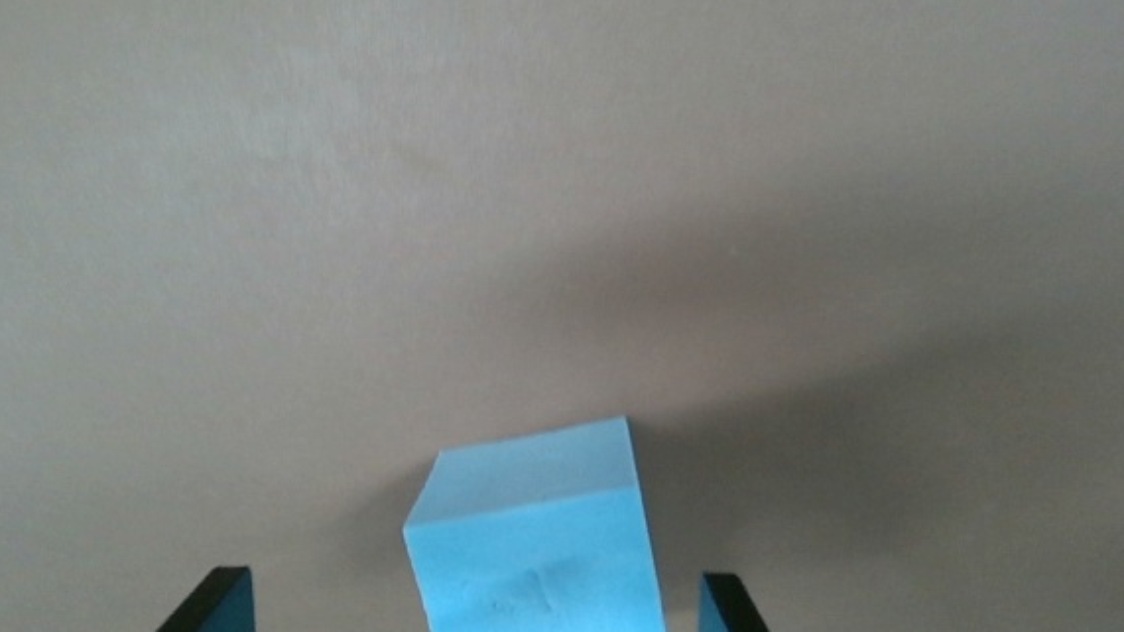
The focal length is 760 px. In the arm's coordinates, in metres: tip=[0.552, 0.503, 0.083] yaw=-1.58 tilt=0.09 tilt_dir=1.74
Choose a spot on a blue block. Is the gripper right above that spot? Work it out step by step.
Blue block: pixel (540, 597)
Where the gripper would land: (492, 552)
Gap right in the picture ≈ 0.011 m
Gap up in the picture ≈ -0.010 m
Picture right, in the arm's axes = (cos(yaw), sin(yaw)) = (cos(-1.58), sin(-1.58)) = (-0.009, -1.000)
Picture up, in the arm's axes = (-sin(yaw), cos(yaw)) = (1.000, -0.009)
Move = gap right * picture right + gap up * picture up = 0.011 * (-0.009, -1.000) + (-0.010) * (1.000, -0.009) = (-0.010, -0.011) m
Goal = tip + move = (0.552, 0.503) + (-0.010, -0.011) = (0.542, 0.492) m
Length of the move = sqrt((-0.010)^2 + (-0.011)^2) = 0.015 m
Lined up (within 0.02 m)? 0.015 < 0.02, so yes
